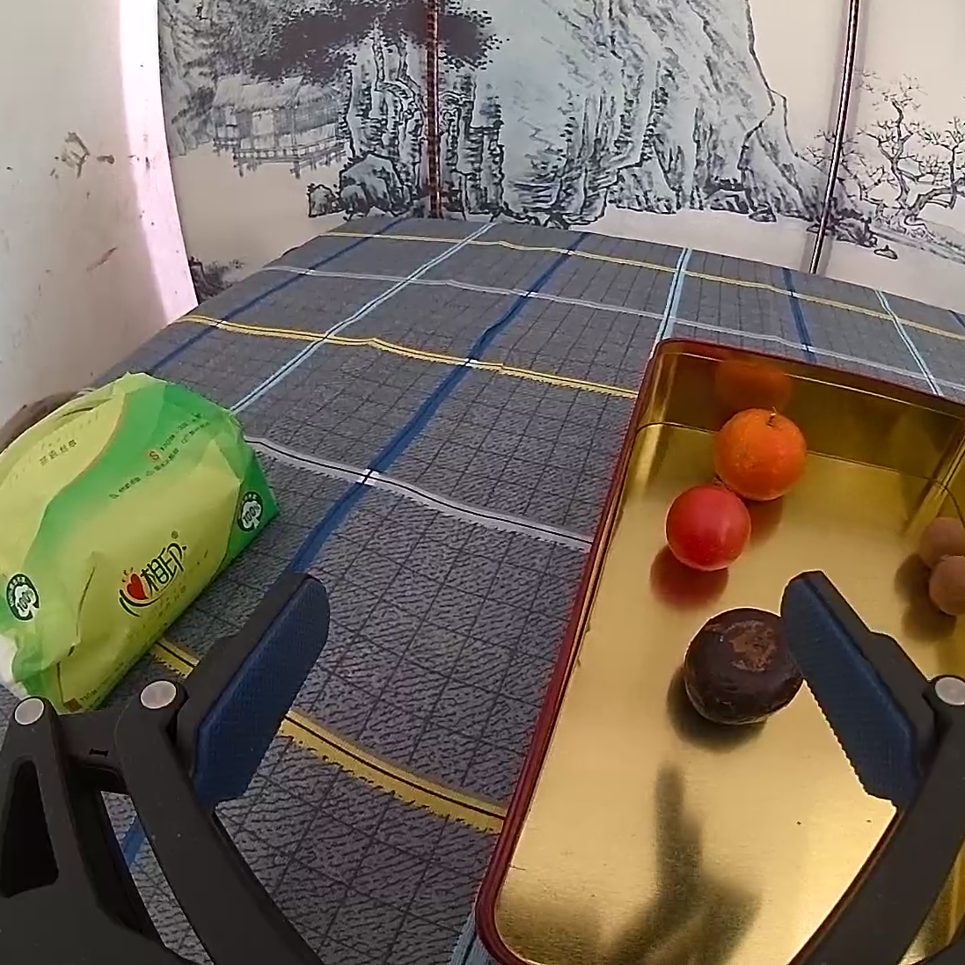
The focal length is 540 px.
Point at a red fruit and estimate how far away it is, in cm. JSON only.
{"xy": [708, 522], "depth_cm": 17.9}
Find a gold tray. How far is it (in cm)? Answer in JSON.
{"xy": [664, 837], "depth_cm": 11.3}
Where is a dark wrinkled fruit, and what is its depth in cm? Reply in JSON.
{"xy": [737, 669], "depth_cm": 13.5}
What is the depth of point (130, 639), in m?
0.12
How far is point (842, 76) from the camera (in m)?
0.47
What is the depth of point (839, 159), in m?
0.53
